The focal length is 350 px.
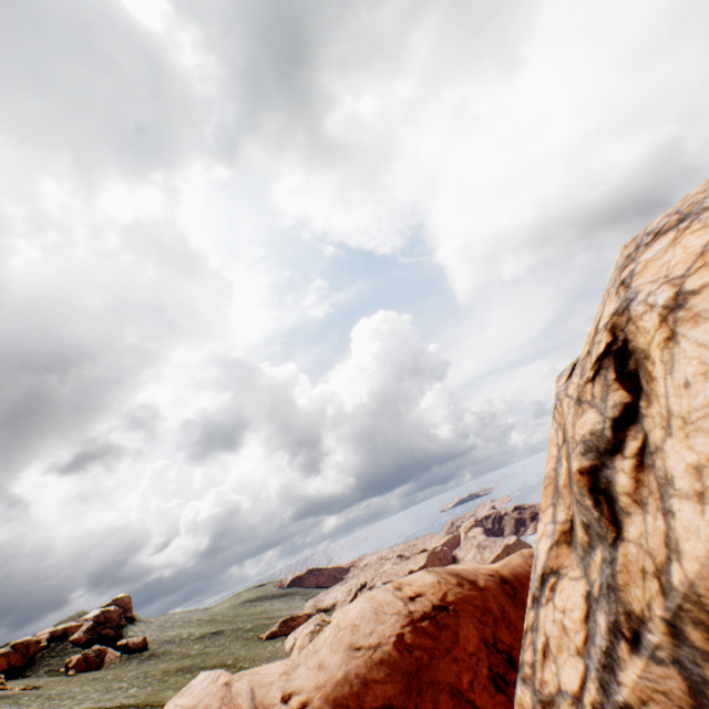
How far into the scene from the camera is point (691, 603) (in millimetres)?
4695

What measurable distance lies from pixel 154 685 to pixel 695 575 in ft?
261

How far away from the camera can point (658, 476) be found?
5.64 m

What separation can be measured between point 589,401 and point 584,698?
505 centimetres

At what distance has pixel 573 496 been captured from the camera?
24.7 feet

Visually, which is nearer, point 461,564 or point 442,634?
point 442,634

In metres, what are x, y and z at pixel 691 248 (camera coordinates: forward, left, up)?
(5.89, -5.61, 1.76)

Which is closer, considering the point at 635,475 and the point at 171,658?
the point at 635,475

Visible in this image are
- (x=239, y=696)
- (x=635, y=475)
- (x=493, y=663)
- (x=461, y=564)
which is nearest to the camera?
(x=635, y=475)

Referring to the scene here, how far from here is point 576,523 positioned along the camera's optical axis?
703 centimetres

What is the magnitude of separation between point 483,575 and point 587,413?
10531mm

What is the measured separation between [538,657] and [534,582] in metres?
1.38

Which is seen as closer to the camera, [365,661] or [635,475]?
[635,475]

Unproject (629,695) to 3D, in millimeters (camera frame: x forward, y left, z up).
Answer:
(5156, -4004, -4955)

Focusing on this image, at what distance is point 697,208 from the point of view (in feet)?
20.6

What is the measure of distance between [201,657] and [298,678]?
250 feet

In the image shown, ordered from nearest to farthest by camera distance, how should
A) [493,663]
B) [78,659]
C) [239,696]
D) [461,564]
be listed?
[493,663]
[239,696]
[461,564]
[78,659]

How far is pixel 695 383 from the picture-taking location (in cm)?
521

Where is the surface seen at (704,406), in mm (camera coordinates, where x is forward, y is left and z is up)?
(5039, -4968, -732)

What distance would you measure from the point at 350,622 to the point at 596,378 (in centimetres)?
1232

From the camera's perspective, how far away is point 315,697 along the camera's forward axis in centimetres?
1119

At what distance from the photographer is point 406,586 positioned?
45.8 ft

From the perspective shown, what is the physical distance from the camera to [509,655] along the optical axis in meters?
11.6
